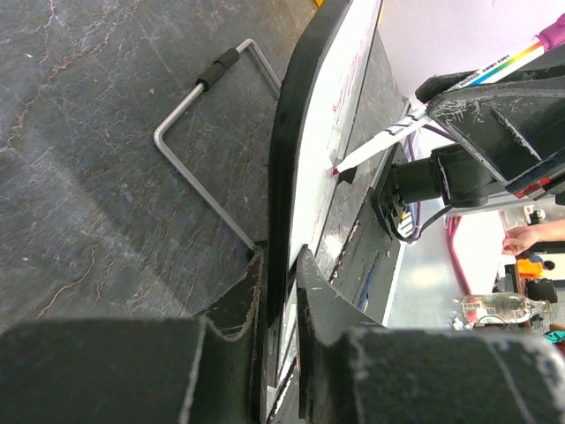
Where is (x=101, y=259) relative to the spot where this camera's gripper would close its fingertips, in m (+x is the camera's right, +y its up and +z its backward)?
(-0.088, -0.003, -0.017)

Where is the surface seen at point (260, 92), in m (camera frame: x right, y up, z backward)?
(-0.024, 0.105, -0.300)

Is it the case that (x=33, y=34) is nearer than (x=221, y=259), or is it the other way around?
(x=33, y=34)

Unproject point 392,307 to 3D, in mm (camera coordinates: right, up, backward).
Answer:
(138, -126, -458)

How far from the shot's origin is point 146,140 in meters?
0.198

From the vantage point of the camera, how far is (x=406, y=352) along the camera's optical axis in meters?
0.033

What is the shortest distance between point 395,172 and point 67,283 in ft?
1.494

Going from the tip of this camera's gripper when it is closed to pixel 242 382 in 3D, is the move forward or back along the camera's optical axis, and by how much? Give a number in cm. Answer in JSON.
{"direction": "back", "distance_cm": 9.5}

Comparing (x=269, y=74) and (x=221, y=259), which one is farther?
(x=269, y=74)

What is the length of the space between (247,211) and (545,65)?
205 mm

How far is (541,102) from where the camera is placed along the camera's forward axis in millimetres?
186

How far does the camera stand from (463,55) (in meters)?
0.651

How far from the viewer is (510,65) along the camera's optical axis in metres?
0.182

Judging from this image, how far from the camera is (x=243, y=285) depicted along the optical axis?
0.350ft

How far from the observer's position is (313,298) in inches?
3.83

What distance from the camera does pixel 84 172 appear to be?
0.548 ft

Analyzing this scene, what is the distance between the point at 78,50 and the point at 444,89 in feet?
0.650

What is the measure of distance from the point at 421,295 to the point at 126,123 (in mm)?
531

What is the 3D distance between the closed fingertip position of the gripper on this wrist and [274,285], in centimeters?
3.9

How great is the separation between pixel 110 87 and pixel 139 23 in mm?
53

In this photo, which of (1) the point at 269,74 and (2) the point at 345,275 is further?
(2) the point at 345,275

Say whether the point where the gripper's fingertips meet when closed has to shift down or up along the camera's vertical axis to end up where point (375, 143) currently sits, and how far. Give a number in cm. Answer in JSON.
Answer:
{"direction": "up", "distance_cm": 6.1}

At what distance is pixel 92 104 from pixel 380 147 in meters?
0.160

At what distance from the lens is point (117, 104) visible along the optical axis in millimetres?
188

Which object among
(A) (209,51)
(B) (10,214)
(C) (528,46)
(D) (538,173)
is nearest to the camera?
(B) (10,214)

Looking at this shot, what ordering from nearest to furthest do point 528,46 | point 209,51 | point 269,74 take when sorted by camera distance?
1. point 528,46
2. point 209,51
3. point 269,74

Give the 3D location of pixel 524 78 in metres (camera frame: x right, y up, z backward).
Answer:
(0.132, 0.075, -0.191)
